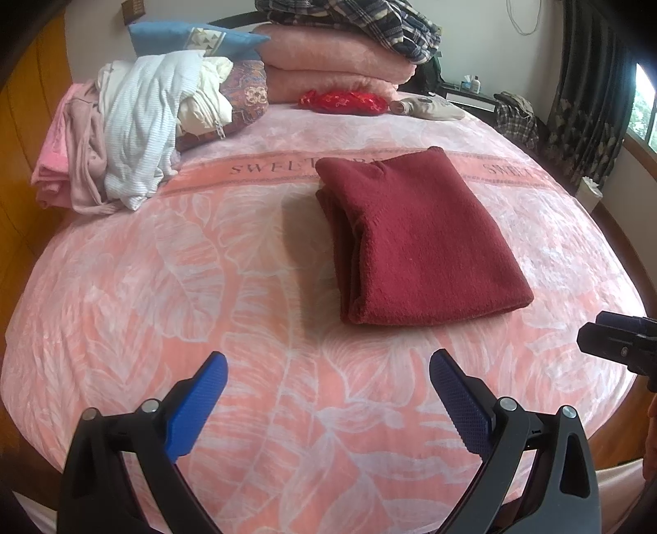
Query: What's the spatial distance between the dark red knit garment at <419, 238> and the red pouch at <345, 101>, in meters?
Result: It comes to 0.68 m.
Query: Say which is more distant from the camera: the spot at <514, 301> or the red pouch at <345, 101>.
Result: The red pouch at <345, 101>, it's more distant.
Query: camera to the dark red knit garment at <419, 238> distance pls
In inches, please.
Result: It's about 11 in away.
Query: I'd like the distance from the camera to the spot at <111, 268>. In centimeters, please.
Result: Approximately 33 cm.
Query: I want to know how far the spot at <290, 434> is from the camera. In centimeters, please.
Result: The camera is 20 cm from the spot at <290, 434>.
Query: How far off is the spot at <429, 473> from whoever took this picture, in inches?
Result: I'd say 7 in.
